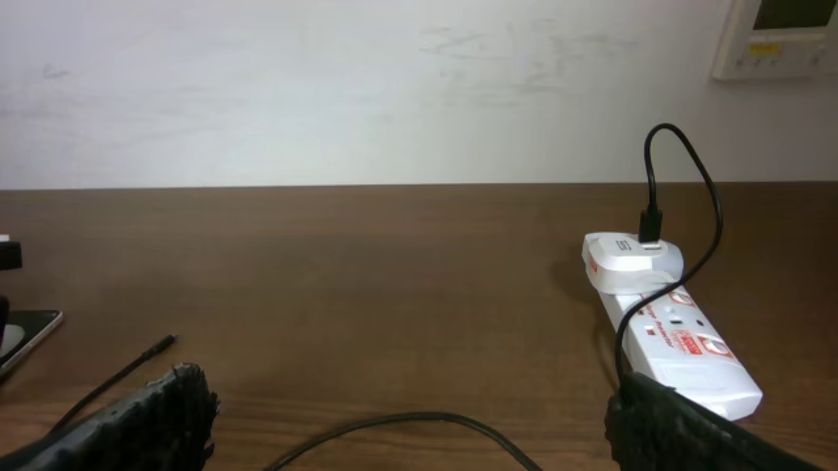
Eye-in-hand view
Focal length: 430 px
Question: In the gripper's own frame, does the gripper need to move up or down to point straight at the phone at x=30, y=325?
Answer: down

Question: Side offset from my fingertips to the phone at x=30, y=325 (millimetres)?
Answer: 345 mm left

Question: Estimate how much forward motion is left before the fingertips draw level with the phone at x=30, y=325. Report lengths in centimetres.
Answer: about 23.4 cm

